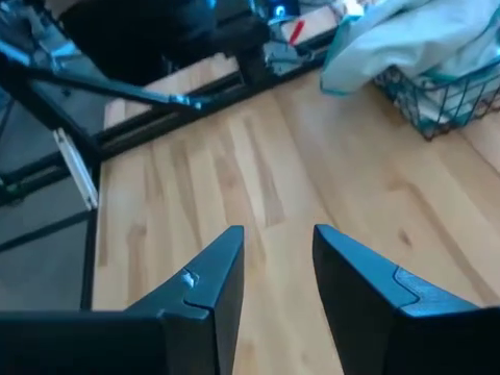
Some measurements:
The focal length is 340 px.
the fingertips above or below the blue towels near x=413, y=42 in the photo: Below
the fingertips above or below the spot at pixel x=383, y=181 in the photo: Below
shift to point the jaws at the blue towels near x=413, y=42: Right 18 centimetres, then up 8 centimetres
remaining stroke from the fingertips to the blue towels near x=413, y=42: 34 centimetres
